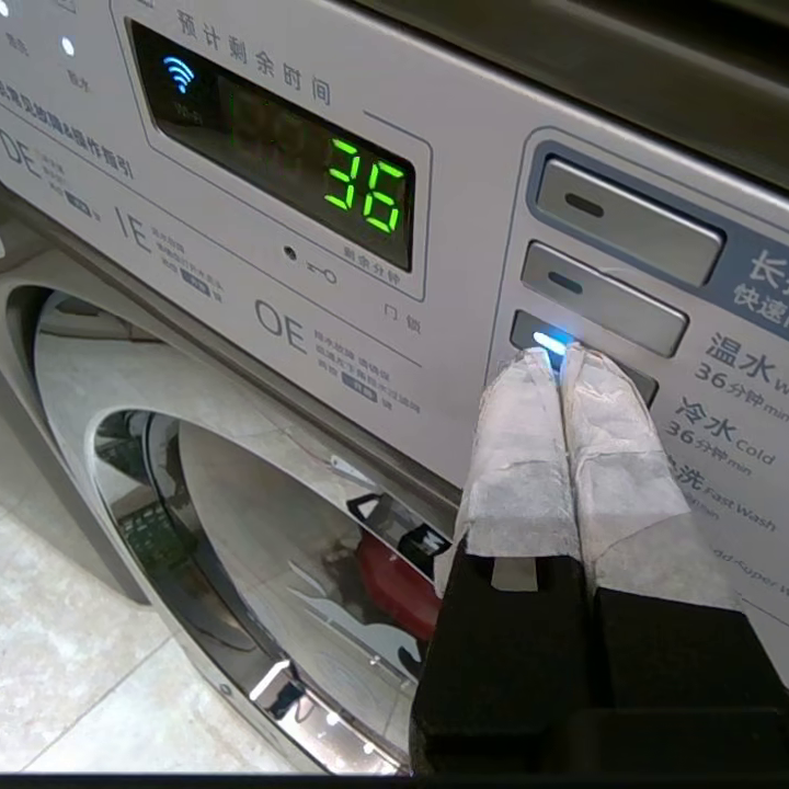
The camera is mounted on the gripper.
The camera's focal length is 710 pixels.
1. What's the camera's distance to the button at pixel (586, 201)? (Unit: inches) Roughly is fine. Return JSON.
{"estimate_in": 4}
